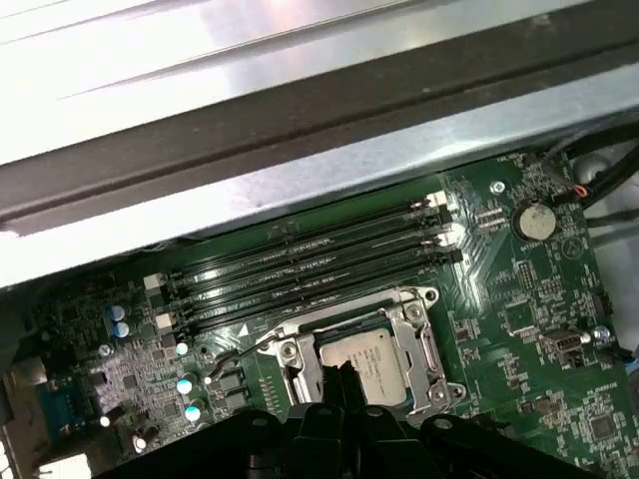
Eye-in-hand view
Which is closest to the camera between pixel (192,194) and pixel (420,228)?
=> pixel (192,194)
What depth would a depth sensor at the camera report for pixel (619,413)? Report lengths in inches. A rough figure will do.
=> 9
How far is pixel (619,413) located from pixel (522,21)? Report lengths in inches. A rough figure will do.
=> 10
